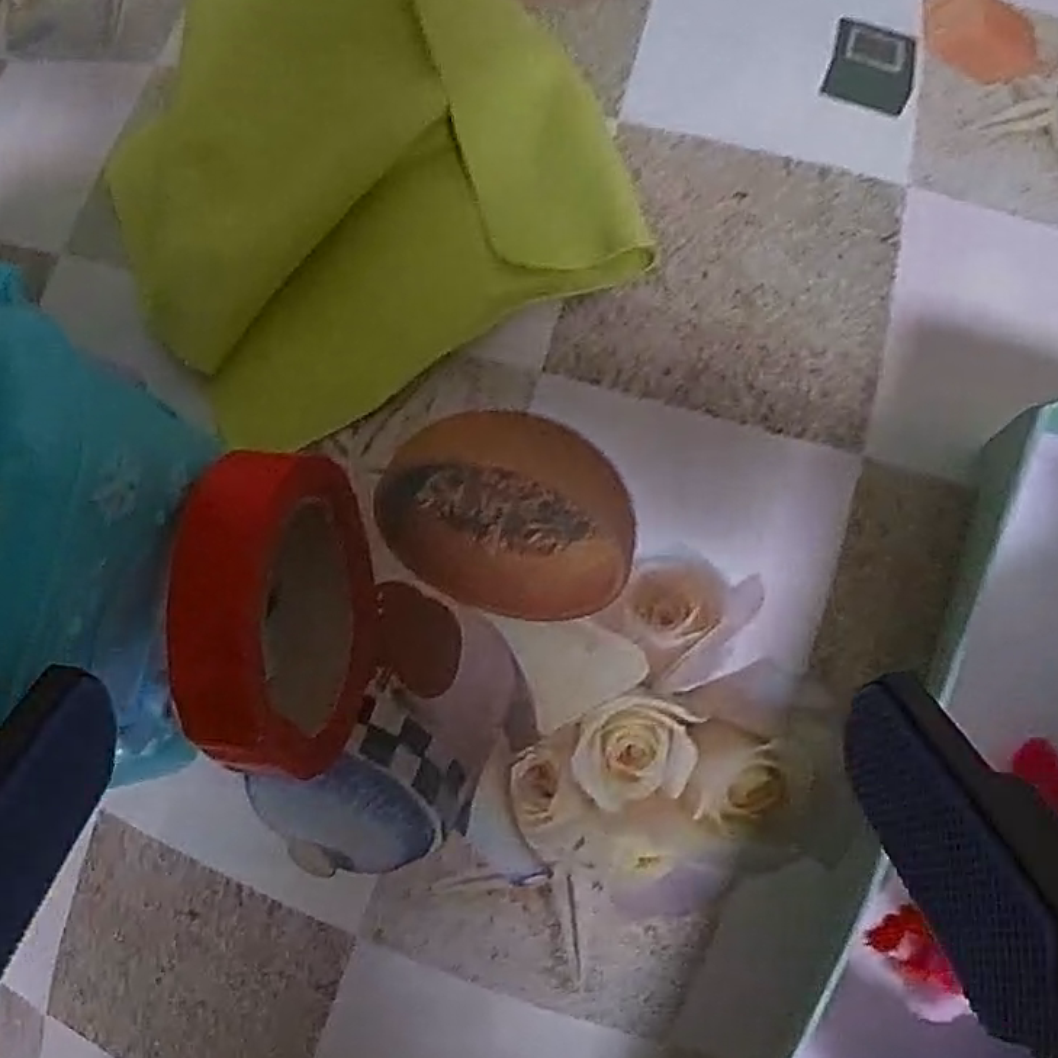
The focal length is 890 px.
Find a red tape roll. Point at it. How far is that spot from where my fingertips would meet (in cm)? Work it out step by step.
Where the fingertips would meet: at (478, 657), depth ~ 12.9 cm
Red tape roll: at (266, 520), depth ~ 13.5 cm
Forward = object depth - fingertip depth = 13.5 - 12.9 = 0.6 cm
Right of the fingertips ~ -3.3 cm
Down from the fingertips ~ -2.0 cm
Total distance = sqrt(forward**2 + right**2 + down**2) = sqrt(0.6**2 + (-3.3)**2 + (-2.0)**2) = 3.9 cm
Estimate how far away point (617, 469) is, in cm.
17.1
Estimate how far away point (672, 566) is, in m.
0.164
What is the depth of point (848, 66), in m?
0.181
